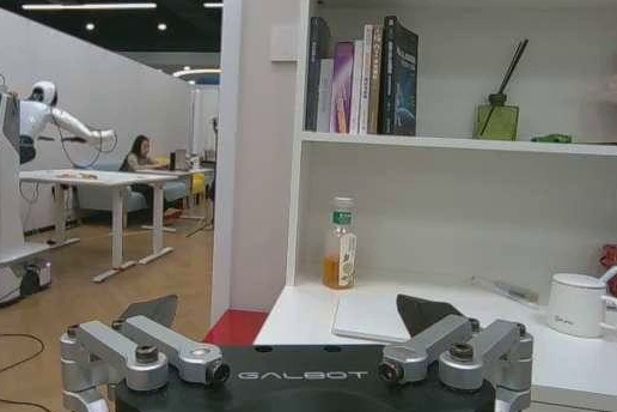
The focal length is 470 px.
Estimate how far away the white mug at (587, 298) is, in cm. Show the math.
Actual span ~ 10.7 cm
Opposite edges: (581, 335), (591, 276)
Span in the image = sqrt((591 - 581)**2 + (335 - 276)**2) = 60 px
Depth = focal length * actual span / span in the image = 470 * 10.7 / 60 = 83.8 cm
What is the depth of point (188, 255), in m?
4.397
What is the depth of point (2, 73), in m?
4.273
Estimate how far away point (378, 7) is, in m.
1.159
